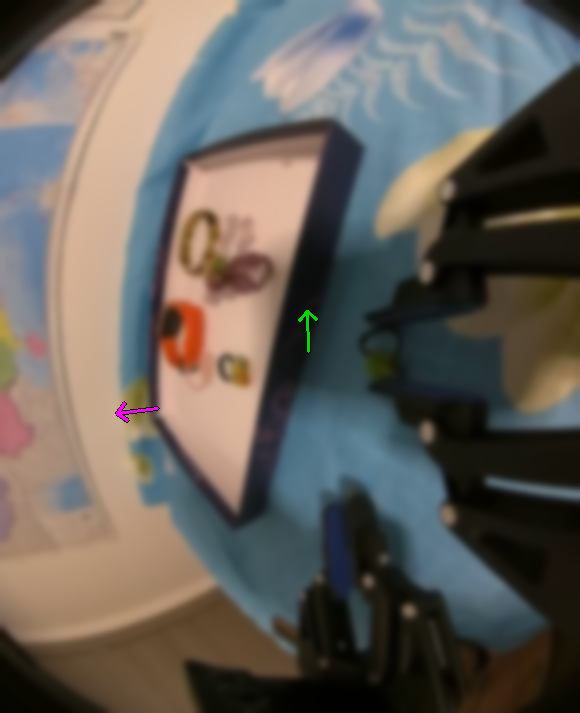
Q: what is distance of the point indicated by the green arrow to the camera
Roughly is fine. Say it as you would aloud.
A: Fourteen centimetres
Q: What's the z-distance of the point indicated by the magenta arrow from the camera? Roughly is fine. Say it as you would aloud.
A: Thirty-five centimetres
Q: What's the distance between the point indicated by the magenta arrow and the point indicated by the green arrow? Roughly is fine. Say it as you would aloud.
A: Thirty-nine centimetres
